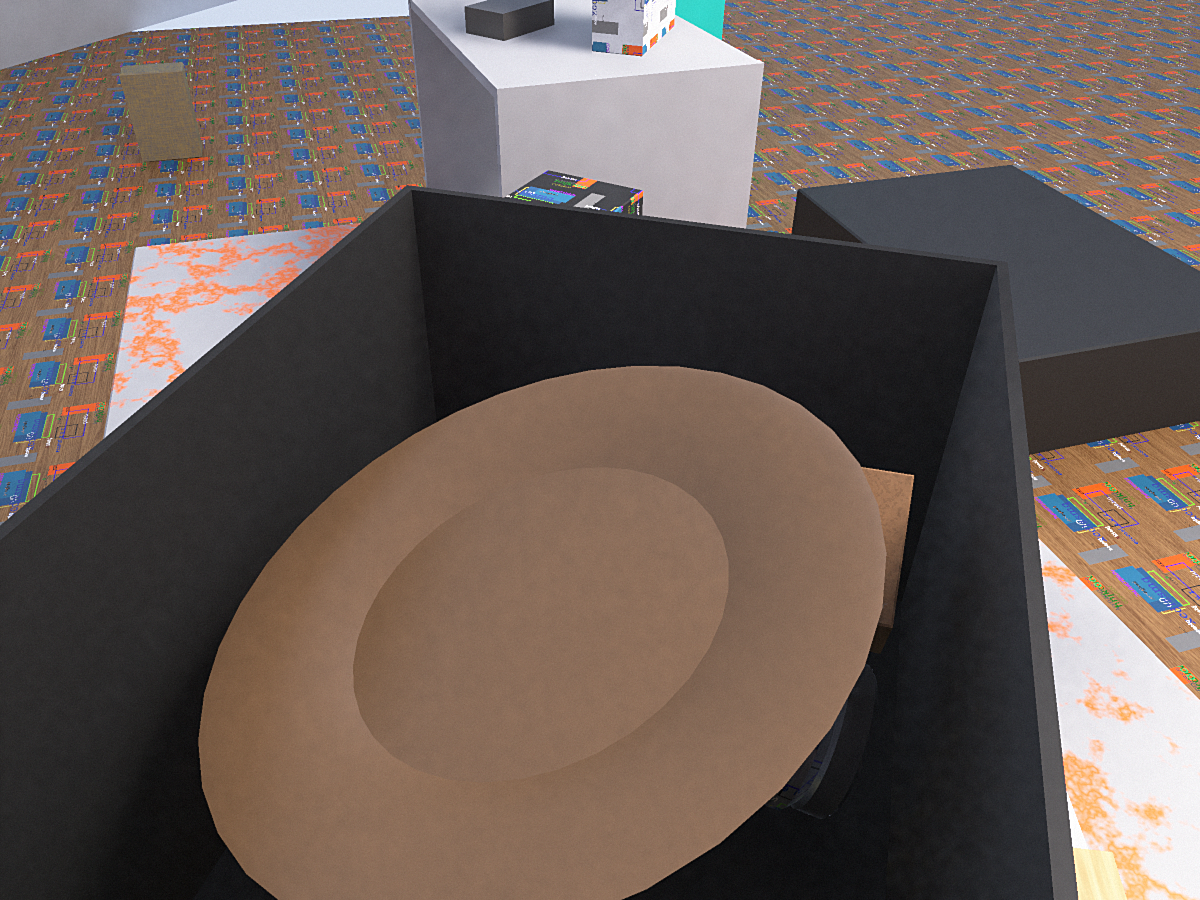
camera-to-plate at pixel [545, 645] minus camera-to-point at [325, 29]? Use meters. -3.906 m
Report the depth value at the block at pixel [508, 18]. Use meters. 0.730 m
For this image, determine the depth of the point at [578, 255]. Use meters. 0.498 m
